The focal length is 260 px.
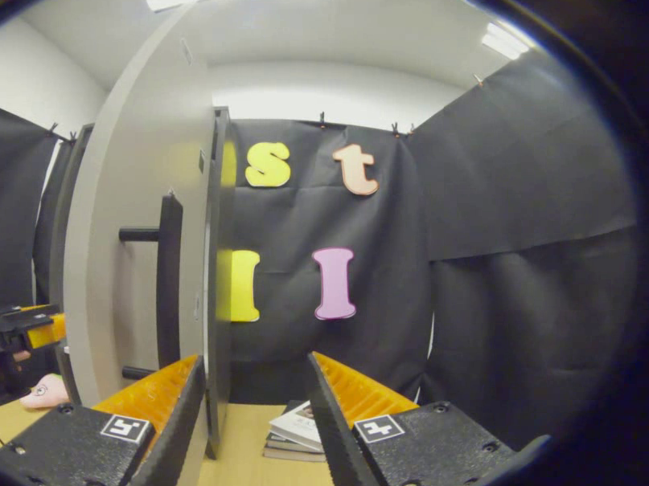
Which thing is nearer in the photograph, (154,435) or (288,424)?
(154,435)

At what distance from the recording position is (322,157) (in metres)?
1.02

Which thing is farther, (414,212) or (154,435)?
(414,212)

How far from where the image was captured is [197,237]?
354mm

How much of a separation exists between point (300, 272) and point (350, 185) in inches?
16.83

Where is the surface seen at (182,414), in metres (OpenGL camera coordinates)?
(-0.052, -0.080, -0.070)

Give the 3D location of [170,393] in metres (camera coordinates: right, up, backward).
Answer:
(-0.064, -0.078, -0.080)

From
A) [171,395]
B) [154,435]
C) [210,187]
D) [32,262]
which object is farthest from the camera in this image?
[32,262]

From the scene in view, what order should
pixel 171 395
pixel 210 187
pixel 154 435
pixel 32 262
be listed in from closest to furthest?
pixel 154 435
pixel 171 395
pixel 210 187
pixel 32 262

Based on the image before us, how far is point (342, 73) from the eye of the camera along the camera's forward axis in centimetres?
120.4

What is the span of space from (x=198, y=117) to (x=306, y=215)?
0.64 m

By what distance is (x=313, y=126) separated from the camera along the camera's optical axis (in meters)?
1.05

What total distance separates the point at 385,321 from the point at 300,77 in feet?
4.61

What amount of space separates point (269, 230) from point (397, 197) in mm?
535

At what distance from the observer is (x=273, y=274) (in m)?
0.87

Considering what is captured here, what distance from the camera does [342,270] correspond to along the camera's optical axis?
0.89 meters

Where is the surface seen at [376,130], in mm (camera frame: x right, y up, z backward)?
(279, 591, -1093)

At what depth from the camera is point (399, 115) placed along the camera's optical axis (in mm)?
1153

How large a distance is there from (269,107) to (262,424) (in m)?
1.49

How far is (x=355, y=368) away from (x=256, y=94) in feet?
4.76

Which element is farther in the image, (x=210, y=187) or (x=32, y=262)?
(x=32, y=262)

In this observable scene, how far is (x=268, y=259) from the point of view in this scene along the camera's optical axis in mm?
878

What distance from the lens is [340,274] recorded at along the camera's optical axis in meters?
0.88
